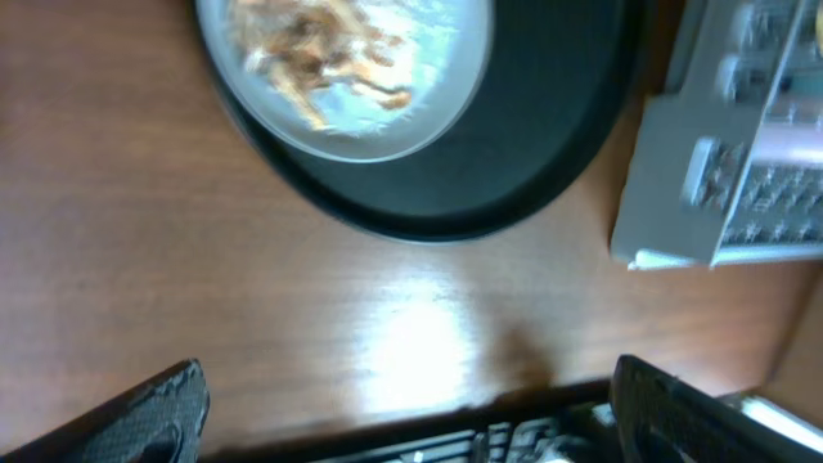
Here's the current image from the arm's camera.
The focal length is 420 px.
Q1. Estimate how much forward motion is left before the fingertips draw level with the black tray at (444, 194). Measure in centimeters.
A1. About 25.6 centimeters.

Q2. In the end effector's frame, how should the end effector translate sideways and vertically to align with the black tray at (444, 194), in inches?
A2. Right 1.0 inches, down 2.1 inches.

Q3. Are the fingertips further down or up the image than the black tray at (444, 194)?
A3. Down.

